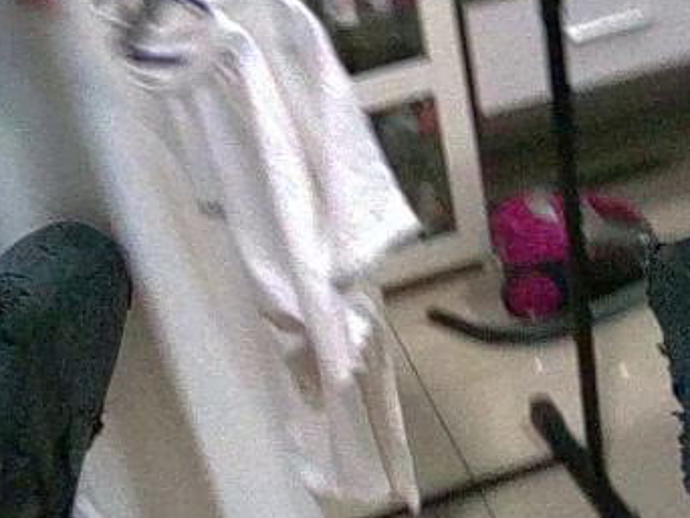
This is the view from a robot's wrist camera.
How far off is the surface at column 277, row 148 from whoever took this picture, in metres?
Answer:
I'd say 0.700 metres.
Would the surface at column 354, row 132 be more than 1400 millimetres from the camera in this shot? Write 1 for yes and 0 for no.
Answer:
0
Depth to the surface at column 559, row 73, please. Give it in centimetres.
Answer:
89.1 centimetres, roughly.
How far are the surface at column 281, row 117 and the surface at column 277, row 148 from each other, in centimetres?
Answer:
approx 2.7 centimetres
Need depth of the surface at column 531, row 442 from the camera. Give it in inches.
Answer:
The surface at column 531, row 442 sits about 47.7 inches away.
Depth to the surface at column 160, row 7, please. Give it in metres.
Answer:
Depth: 0.716 metres.
